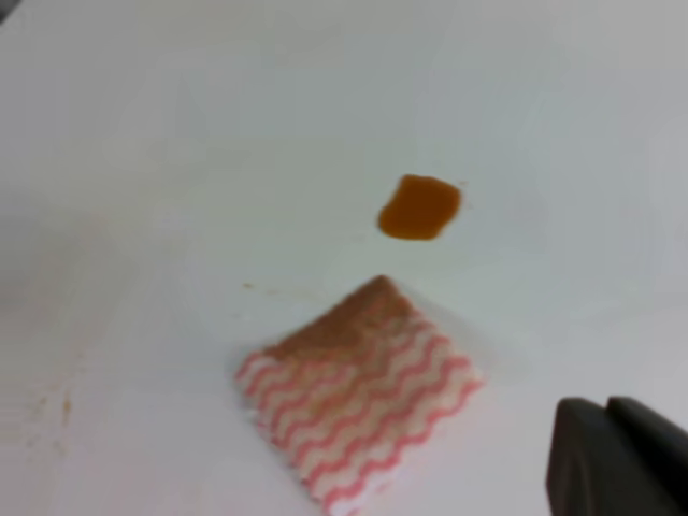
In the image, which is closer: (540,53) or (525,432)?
(525,432)

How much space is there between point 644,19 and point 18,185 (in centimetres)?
46.0

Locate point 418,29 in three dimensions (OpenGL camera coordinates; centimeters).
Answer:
(6.4, 18.4, -48.8)

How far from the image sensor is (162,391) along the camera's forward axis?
384 mm

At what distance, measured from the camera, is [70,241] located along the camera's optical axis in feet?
1.475

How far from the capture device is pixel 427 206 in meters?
0.411

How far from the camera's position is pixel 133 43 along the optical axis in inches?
21.00

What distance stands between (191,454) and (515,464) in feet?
0.566

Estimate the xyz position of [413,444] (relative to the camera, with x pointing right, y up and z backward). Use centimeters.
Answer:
(4.2, -8.6, -33.7)

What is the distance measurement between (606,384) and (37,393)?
1.069 feet

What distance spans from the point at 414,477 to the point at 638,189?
0.214 meters

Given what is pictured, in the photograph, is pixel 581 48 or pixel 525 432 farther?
pixel 581 48

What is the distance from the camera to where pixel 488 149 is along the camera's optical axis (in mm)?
426

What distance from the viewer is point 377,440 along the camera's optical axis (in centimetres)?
33.5

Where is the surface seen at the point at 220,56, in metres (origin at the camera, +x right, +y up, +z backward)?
(-0.086, 0.171, -0.508)

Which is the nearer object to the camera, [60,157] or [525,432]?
[525,432]

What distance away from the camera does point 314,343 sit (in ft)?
1.224

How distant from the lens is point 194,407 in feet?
1.232

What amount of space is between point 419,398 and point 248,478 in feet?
0.331

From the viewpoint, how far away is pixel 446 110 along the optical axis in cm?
44.7

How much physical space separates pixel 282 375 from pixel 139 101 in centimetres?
26.1
